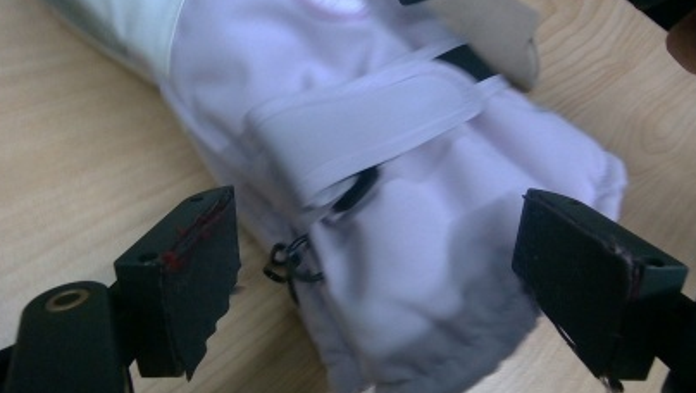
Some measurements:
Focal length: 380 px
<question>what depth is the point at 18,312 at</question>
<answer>About 11.5 centimeters.</answer>
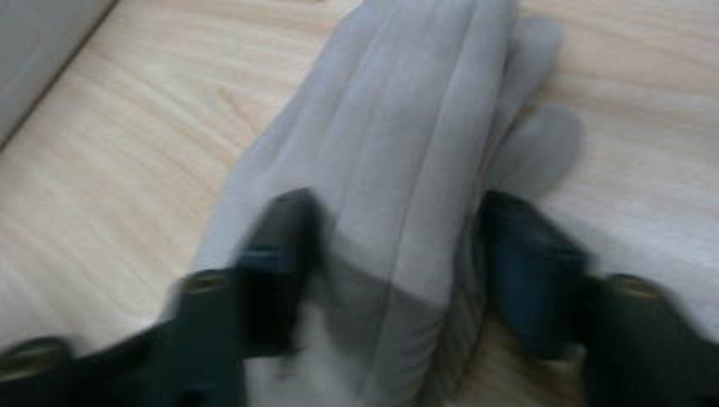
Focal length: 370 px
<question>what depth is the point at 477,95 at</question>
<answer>About 9.3 centimeters.</answer>
